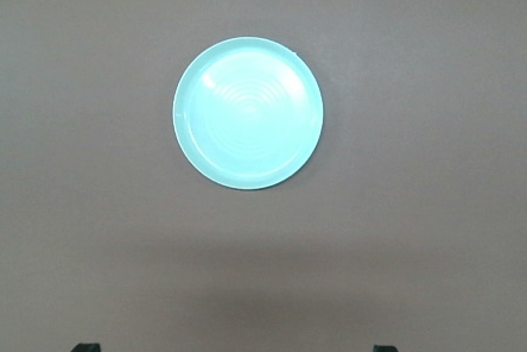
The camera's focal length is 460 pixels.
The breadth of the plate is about 18.5 cm.
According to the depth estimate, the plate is 57.4 cm from the camera.
